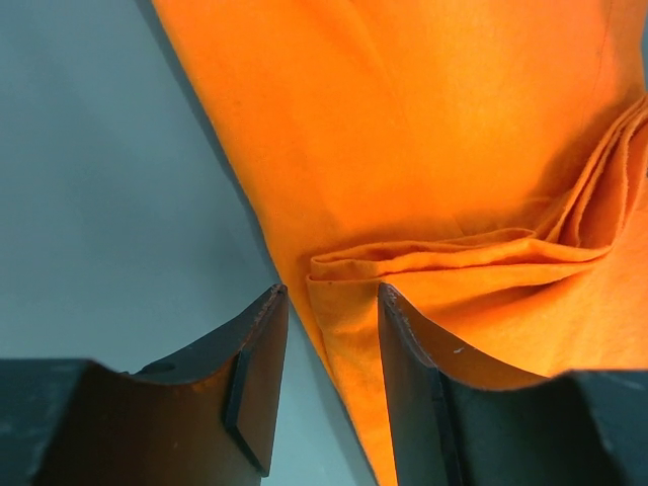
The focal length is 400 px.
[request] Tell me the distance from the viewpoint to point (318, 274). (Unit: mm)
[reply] 159 millimeters or so.
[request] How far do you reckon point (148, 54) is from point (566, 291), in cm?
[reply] About 19.9 centimeters, straight-line.
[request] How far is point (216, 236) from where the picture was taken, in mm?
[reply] Roughly 150 millimeters from the viewpoint.
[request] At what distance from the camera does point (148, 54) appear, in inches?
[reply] 5.2 inches or so.
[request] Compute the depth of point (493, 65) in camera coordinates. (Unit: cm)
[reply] Roughly 17.1 centimeters.
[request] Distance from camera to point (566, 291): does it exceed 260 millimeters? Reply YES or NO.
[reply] NO
